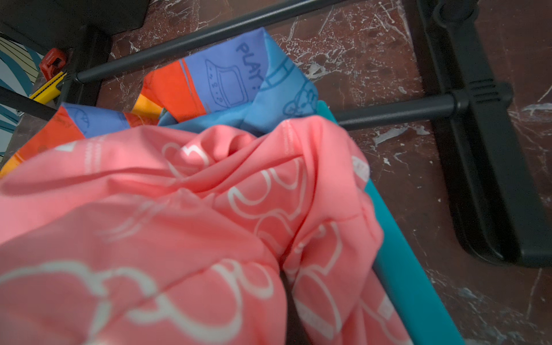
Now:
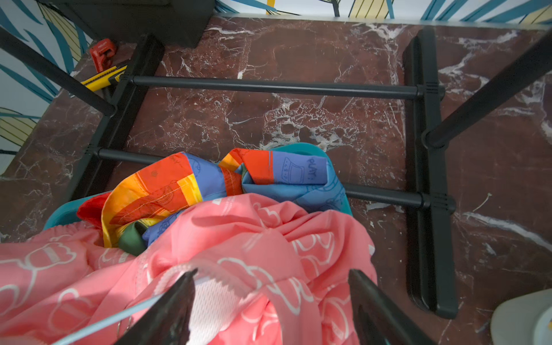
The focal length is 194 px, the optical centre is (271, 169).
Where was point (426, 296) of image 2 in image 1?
[495, 241]
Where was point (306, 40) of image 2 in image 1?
out of view
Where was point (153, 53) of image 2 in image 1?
[97, 45]
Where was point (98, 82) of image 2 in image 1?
[46, 93]
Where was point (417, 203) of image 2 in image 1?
[447, 108]
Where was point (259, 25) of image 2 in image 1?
out of view
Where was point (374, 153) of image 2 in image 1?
[371, 69]
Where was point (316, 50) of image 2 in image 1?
out of view
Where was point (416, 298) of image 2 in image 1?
[476, 247]
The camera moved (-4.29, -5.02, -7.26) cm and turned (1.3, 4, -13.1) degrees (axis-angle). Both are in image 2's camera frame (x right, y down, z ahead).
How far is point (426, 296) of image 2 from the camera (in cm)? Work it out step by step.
Same point in image 1: (495, 241)
Lens distortion: small, but non-square pixels can throw off triangulation
Depth by eye ≈ 21.7 cm
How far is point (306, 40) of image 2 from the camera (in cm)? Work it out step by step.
Same point in image 1: out of view, so can't triangulate
Depth by eye ≈ 40.3 cm
